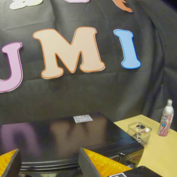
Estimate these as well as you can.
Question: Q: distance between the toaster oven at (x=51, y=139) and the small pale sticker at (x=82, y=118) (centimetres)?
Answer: approx 13.7 cm

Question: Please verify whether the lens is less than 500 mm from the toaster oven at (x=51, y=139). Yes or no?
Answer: yes

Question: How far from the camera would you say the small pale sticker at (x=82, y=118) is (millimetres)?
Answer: Maybe 330 mm.

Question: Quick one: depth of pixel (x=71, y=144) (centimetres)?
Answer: 19.3 cm from the camera.

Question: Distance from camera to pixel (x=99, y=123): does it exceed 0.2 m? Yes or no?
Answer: yes

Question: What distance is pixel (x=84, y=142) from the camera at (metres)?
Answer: About 0.201 m from the camera.

